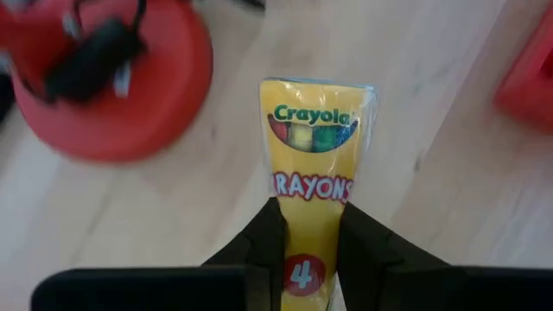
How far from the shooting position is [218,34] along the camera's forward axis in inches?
8.35

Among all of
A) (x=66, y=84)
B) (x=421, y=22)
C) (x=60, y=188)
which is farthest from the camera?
(x=60, y=188)

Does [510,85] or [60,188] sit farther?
[60,188]

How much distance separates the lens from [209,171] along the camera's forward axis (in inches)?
8.01

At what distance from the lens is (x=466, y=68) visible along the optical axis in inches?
7.11

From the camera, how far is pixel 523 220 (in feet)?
0.549

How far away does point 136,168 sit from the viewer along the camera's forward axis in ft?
0.700

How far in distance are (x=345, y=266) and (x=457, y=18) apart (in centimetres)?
19.0

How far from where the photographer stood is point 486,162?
0.569 feet

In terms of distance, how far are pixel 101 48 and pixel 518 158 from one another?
0.848 ft

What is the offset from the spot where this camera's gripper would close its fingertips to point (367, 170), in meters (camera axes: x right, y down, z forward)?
(0.049, -0.011, 0.076)

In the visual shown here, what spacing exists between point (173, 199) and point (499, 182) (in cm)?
21.8

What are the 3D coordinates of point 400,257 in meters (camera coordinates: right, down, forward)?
(0.027, 0.022, 0.062)

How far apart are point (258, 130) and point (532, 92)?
0.167 m

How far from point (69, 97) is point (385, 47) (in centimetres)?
20.6

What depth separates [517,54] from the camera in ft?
0.577

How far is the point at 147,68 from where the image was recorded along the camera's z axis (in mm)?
185

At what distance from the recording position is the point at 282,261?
7.5 cm

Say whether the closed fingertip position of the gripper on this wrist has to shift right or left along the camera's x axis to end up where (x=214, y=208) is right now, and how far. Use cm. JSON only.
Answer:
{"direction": "left", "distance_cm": 5.6}

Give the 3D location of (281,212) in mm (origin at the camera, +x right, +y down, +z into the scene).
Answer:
(1, 17, 89)

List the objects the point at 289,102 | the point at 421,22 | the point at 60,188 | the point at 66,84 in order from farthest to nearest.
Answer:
1. the point at 60,188
2. the point at 421,22
3. the point at 66,84
4. the point at 289,102

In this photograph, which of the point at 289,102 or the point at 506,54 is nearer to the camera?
the point at 289,102

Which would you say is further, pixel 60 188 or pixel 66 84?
pixel 60 188

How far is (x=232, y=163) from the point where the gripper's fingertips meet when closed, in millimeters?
102

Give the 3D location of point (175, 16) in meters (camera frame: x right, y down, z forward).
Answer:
(-0.068, -0.093, 0.184)

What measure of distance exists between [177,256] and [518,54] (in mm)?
265

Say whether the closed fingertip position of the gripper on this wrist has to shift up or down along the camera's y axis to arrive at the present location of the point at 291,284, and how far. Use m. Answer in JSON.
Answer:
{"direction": "down", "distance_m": 0.021}
